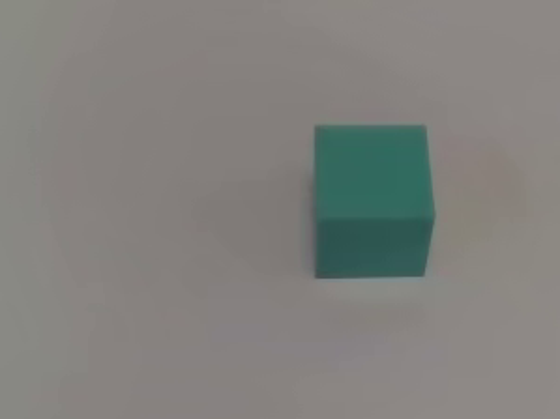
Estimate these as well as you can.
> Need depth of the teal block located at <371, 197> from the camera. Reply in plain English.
Seen from the camera, the teal block located at <371, 197> lies at a depth of 35.9 cm.
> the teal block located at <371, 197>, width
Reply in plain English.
Edge to edge, the teal block located at <371, 197> spans 3.8 cm.
